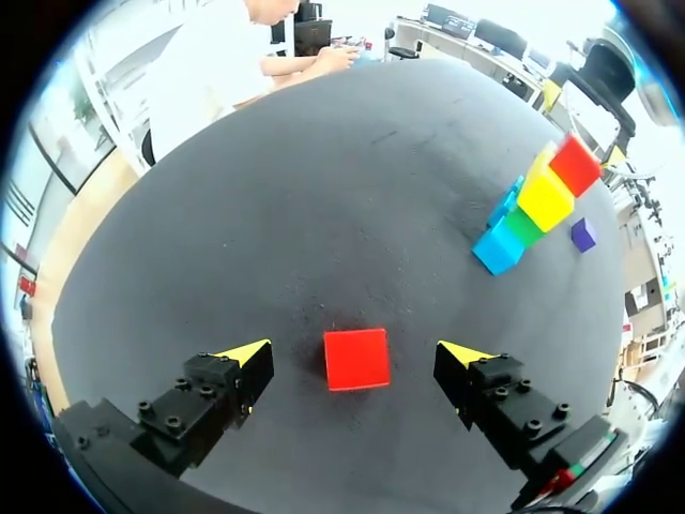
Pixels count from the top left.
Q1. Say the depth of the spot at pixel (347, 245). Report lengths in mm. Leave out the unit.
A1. 157

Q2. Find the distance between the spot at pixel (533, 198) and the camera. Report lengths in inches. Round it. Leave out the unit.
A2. 4

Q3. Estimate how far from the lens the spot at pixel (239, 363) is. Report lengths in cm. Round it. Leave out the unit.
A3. 7

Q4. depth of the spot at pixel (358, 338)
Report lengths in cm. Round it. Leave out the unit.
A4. 11

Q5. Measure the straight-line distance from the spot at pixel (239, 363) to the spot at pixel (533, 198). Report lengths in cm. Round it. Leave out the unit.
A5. 18

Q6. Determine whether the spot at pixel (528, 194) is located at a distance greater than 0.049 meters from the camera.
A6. yes

